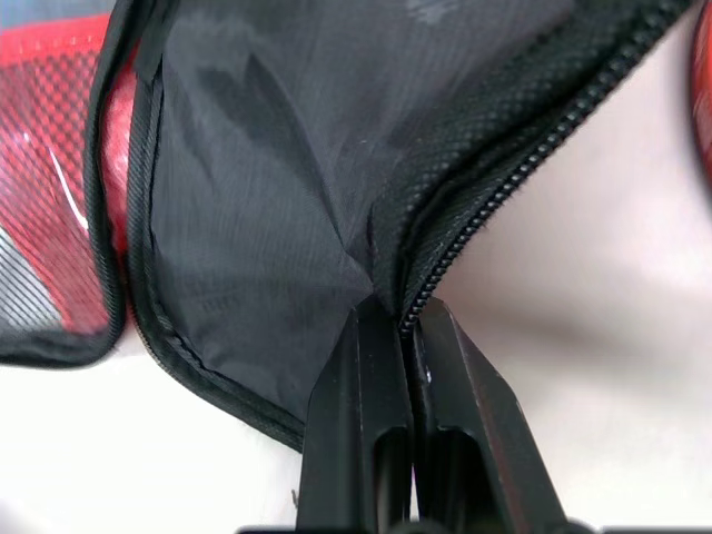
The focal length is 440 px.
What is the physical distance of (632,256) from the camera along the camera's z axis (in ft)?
0.41

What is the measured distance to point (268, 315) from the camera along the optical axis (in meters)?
0.12

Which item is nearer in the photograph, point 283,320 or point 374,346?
point 374,346

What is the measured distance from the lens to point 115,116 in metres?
0.13

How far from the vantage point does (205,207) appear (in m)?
0.12

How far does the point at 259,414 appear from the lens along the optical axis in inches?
5.16

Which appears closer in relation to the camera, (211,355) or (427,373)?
(427,373)

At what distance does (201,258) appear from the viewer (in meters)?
0.13

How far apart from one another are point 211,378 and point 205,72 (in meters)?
0.09

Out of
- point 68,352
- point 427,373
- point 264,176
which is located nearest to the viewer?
point 427,373

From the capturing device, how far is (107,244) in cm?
13.6

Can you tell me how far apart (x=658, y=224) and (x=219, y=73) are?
13.0 cm

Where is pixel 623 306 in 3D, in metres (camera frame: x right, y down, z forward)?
(0.078, 0.011, 0.125)

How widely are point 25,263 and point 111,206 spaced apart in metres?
0.04

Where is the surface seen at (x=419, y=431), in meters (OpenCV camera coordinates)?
(0.010, 0.024, 0.063)

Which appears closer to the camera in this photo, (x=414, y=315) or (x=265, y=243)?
(x=414, y=315)

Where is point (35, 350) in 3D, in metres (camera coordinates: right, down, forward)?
(-0.114, 0.030, 0.156)

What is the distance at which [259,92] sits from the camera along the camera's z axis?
0.12 m

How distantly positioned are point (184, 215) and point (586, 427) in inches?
5.18

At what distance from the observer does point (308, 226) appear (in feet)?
0.37

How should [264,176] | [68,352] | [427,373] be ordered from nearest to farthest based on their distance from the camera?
[427,373], [264,176], [68,352]

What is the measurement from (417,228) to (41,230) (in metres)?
0.13
